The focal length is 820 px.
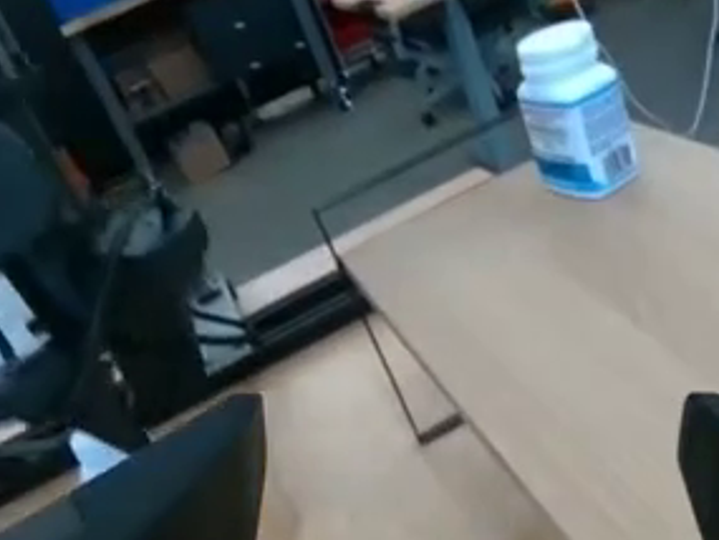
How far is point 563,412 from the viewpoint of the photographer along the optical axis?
0.961 ft

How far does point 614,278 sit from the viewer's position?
354 mm

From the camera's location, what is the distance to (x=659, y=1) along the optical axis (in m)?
4.03

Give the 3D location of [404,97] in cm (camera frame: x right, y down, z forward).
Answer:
(23.6, -87.6, 416.5)

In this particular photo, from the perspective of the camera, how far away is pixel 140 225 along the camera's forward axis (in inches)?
18.69

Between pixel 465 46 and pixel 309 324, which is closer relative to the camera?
pixel 309 324

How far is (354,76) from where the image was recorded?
4.50m

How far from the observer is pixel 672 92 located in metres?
3.03

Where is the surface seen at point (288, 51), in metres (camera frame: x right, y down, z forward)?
(-0.364, -1.140, 4.317)

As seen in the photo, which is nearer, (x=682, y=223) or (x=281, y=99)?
(x=682, y=223)

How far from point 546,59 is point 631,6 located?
411.2cm

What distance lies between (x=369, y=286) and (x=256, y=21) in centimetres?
402.9

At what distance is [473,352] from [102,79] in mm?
4099

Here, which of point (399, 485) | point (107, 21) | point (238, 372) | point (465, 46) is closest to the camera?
point (399, 485)

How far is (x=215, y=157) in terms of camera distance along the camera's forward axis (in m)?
4.24

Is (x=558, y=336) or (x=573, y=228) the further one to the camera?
(x=573, y=228)

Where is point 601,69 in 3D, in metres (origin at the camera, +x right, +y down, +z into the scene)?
(0.122, -0.101, 0.408)

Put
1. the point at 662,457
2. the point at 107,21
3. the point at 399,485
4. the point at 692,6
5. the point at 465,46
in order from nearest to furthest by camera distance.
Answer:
the point at 662,457, the point at 399,485, the point at 465,46, the point at 692,6, the point at 107,21

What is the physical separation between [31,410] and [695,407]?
15.05 inches

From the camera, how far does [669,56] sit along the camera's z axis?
3.34 meters

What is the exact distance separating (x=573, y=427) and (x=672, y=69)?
328.0 cm

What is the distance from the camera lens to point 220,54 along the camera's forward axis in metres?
4.24

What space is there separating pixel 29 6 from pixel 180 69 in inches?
31.17
